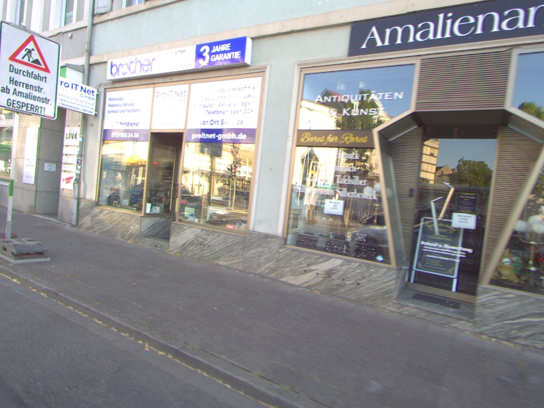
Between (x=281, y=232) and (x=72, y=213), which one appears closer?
(x=281, y=232)

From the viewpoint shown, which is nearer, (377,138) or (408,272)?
(377,138)

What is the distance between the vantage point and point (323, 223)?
662 cm

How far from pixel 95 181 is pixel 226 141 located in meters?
4.13

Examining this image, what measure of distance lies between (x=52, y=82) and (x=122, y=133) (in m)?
1.98

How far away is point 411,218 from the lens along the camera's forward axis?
5029mm

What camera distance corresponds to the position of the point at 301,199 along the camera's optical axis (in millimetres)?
5816

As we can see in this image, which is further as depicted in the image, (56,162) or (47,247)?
(56,162)

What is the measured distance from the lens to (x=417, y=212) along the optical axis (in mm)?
5058

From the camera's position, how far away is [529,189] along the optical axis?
144 inches

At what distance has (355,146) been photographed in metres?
4.78

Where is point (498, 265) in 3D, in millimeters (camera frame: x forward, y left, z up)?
(3778, -2658, -698)

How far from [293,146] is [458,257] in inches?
118

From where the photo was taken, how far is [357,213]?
26.8ft

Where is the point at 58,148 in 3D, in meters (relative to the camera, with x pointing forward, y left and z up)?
(10.29, 6.25, 1.56)

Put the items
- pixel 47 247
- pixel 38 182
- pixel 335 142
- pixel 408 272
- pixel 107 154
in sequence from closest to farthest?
pixel 335 142
pixel 408 272
pixel 47 247
pixel 107 154
pixel 38 182

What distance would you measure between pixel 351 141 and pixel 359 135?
0.14m

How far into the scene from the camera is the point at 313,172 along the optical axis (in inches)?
236

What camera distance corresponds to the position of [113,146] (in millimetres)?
8560

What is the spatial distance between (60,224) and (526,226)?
32.2 feet

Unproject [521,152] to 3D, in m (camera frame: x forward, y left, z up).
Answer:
(4.30, -3.32, 0.66)

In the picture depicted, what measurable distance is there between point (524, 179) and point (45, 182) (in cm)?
1145

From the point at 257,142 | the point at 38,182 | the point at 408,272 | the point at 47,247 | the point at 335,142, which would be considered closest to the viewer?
the point at 335,142
